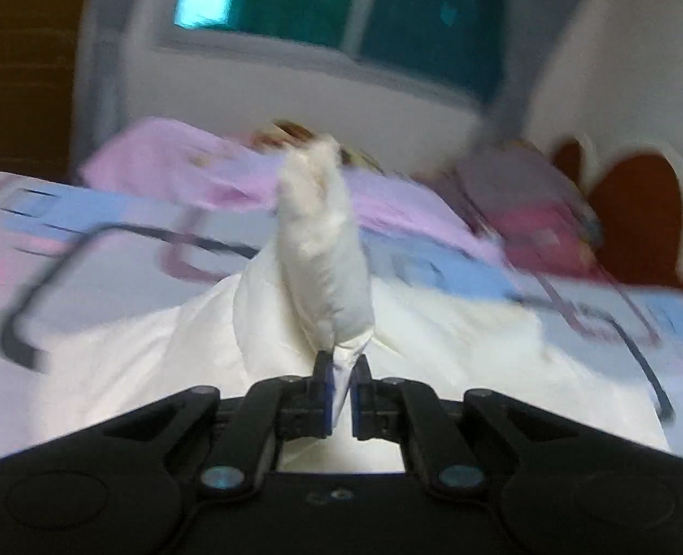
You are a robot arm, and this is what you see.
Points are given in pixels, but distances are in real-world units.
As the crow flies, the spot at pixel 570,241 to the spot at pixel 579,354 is one hundred three centimetres.
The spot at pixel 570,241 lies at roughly one hundred thirty-three centimetres from the camera.
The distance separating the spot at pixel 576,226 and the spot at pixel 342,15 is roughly one hundred thirty-two centimetres.
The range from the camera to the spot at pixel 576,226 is one hundred thirty-four centimetres.
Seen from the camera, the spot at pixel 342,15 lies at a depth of one hundred fifty-one centimetres.
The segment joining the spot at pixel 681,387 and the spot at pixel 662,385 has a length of five centimetres.
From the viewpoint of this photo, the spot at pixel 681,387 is forty-five centimetres away.
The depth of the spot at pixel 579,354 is forty-seven centimetres.
